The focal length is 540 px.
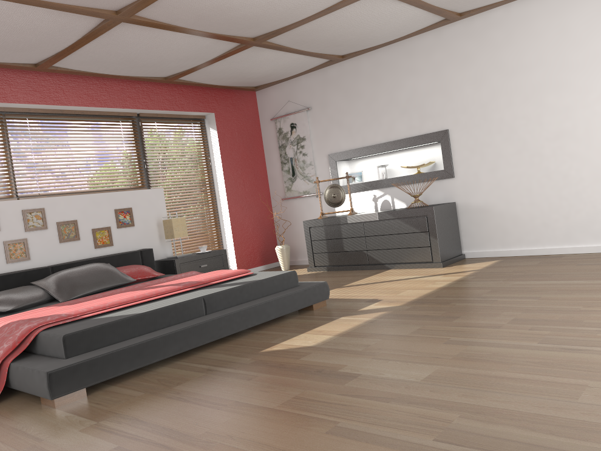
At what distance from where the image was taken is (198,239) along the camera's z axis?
6669 millimetres

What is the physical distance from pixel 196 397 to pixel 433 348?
1.18m

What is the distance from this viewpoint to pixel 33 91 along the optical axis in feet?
16.8

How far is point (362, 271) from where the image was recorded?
19.0 ft

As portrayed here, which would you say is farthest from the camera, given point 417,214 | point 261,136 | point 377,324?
point 261,136

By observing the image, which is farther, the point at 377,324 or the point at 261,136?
the point at 261,136

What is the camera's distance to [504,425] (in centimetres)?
176

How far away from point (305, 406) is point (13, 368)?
1648 millimetres

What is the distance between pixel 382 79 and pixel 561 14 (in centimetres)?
192

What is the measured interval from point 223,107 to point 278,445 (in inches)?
222

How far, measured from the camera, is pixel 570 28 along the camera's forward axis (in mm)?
4799

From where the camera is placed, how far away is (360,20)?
4758 millimetres

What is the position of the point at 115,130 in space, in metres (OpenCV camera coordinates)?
(-2.05, -1.05, 5.96)

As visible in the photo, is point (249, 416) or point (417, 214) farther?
point (417, 214)

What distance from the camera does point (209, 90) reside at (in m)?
6.77

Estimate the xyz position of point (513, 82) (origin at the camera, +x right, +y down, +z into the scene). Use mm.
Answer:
(2048, -1369, 5174)

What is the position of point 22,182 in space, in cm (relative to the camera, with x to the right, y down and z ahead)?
(-270, -42, 521)

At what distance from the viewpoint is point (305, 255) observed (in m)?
7.16

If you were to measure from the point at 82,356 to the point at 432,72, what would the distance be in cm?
448

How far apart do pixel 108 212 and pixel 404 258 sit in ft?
10.1

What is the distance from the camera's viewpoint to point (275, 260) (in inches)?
292

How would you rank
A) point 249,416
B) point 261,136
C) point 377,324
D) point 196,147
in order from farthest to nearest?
point 261,136 > point 196,147 > point 377,324 > point 249,416
